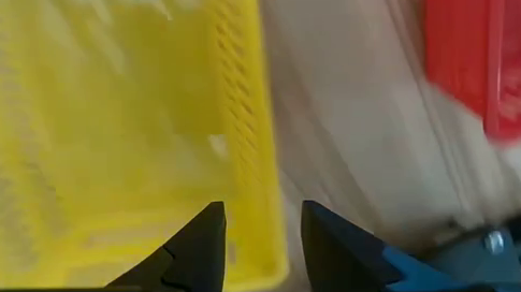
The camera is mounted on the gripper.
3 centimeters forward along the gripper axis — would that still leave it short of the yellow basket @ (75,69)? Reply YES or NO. YES
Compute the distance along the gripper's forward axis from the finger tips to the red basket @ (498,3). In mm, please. approximately 28 millimeters
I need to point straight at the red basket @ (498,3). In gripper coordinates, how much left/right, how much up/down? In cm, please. right: 7.7 centimeters, then up: 6.3 centimeters
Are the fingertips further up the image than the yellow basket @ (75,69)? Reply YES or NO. NO
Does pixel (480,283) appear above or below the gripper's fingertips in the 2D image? below
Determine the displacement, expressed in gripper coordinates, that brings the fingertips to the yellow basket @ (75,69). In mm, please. left: 82 millimeters, then up: 38 millimeters, then forward: 65 millimeters
